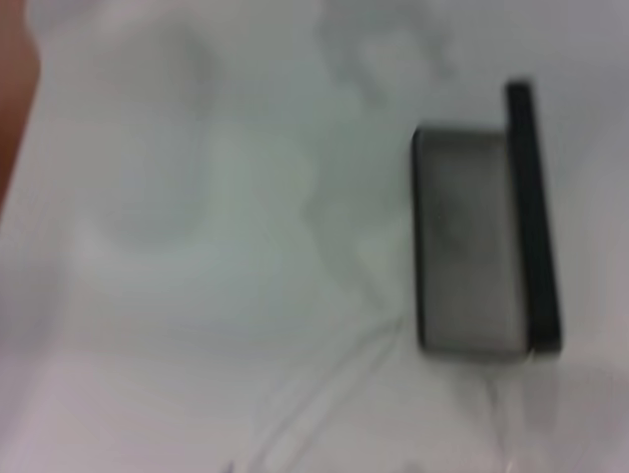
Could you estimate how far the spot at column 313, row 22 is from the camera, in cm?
47 centimeters
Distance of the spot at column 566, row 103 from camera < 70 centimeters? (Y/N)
Y
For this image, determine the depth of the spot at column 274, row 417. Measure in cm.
35 centimeters
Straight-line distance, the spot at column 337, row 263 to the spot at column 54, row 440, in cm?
19 centimeters
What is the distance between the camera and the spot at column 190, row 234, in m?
0.38 meters
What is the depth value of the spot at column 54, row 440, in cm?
34 centimeters
